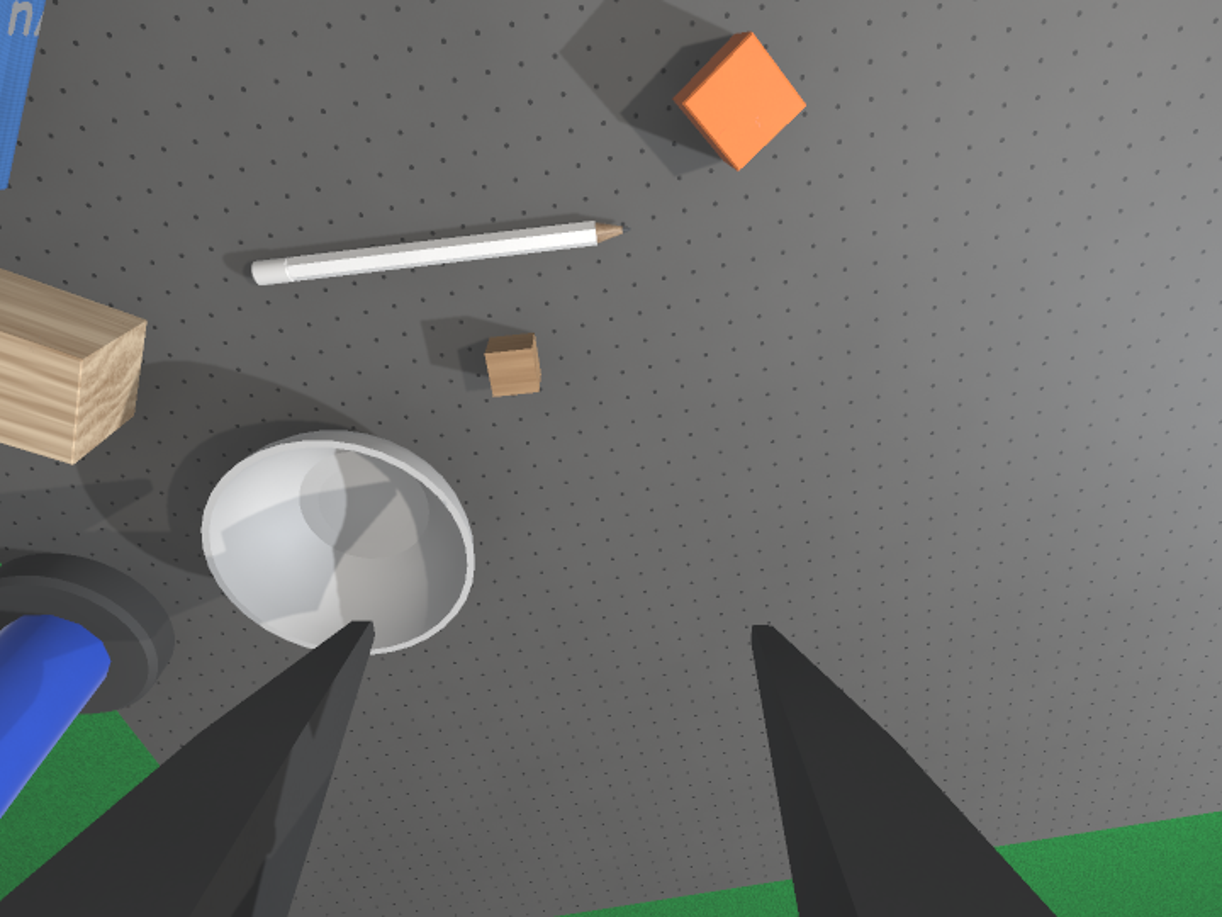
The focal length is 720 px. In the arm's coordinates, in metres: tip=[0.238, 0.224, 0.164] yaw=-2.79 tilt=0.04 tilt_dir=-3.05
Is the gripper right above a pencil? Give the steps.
Pencil: at (433, 252)
Going straight down, the gripper lands at: (570, 363)
Offset right in the image ≈ -0.050 m
Offset up in the image ≈ 0.049 m
Image right, in the arm's axes = (cos(yaw), sin(yaw)) = (cos(-2.79), sin(-2.79)) = (-0.939, -0.344)
Image up, in the arm's axes = (-sin(yaw), cos(yaw)) = (0.344, -0.939)
Move = offset right · image right + offset up · image up = -0.050 · (-0.939, -0.344) + 0.049 · (0.344, -0.939) = (0.064, -0.029) m
Target = tip + move = (0.238, 0.224) + (0.064, -0.029) = (0.302, 0.195) m
Distance to move = √(0.064² + (-0.029)²) = 0.070 m
Lined up (within 0.02 m)? 0.070 ≥ 0.02, so no
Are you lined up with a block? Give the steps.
Block: at (513, 364)
Going straight down, the gripper lands at: (570, 363)
Offset right in the image ≈ -0.022 m
Offset up in the image ≈ 0.008 m
Image right, in the arm's axes = (cos(yaw), sin(yaw)) = (cos(-2.79), sin(-2.79)) = (-0.939, -0.344)
Image up, in the arm's axes = (-sin(yaw), cos(yaw)) = (0.344, -0.939)
Move = offset right · image right + offset up · image up = -0.022 · (-0.939, -0.344) + 0.008 · (0.344, -0.939) = (0.023, 0.000) m
Target = tip + move = (0.238, 0.224) + (0.023, 0.000) = (0.261, 0.224) m
Distance to move = √(0.023² + 0.000²) = 0.023 m
Lined up (within 0.02 m)? 0.023 ≥ 0.02, so no
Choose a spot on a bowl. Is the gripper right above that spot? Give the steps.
Bowl: at (340, 540)
Going straight down, the gripper lands at: (570, 363)
Offset right in the image ≈ -0.110 m
Offset up in the image ≈ -0.087 m
Image right, in the arm's axes = (cos(yaw), sin(yaw)) = (cos(-2.79), sin(-2.79)) = (-0.939, -0.344)
Image up, in the arm's axes = (-sin(yaw), cos(yaw)) = (0.344, -0.939)
Move = offset right · image right + offset up · image up = -0.110 · (-0.939, -0.344) + (-0.087) · (0.344, -0.939) = (0.073, 0.120) m
Target = tip + move = (0.238, 0.224) + (0.073, 0.120) = (0.311, 0.344) m
Distance to move = √(0.073² + 0.120²) = 0.140 m
Lined up (within 0.02 m)? 0.140 ≥ 0.02, so no
